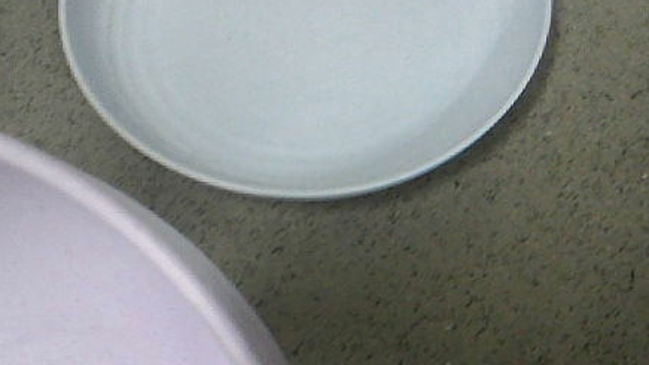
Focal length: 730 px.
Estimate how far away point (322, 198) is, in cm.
30.2
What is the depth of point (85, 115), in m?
0.351
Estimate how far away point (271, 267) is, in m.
0.318
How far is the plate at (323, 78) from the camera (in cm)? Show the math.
Actual span: about 19.4 cm
Opposite edges: (76, 78), (529, 78)
Span in the image = 529 - 76 = 453 px
Distance from the camera = focal length * actual span / span in the image = 730 * 19.4 / 453 = 31.3 cm
